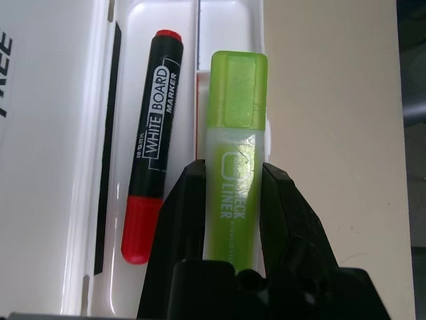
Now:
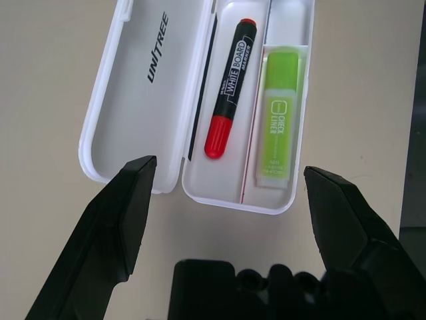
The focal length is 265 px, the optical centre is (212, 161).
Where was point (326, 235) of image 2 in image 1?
on the gripper
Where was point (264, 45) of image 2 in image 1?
[197, 70]
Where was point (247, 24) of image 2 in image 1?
[168, 38]
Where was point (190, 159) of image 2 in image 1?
[99, 272]
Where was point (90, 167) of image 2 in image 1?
out of view
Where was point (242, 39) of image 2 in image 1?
[162, 64]
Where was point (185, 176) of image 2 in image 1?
[93, 303]
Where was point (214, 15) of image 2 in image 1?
[114, 24]
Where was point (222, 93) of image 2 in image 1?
[140, 155]
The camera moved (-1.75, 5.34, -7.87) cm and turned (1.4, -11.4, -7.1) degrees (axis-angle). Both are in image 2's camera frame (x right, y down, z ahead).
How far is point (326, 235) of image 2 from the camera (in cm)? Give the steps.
Same point in image 1: it moves with the camera, so can't triangulate
Estimated depth ≈ 9.8 cm
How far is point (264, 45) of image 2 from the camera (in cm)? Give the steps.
Same point in image 1: (197, 70)
Lens distortion: small
Without the rotation = (197, 70) rotated by (-1.4, 11.4, 7.1) degrees = (261, 78)
Disparity in y = 78 − 45 = 33 px
Pixels from centre = 78 − 161 = -83 px
Depth = (focal length × move down − pixels from centre × move ahead) / disparity = (265 × 5.34 − (-83) × (-7.87)) / 33 = (1415.1 − 653.21) / 33 = 761.89 / 33 = 23.1 cm
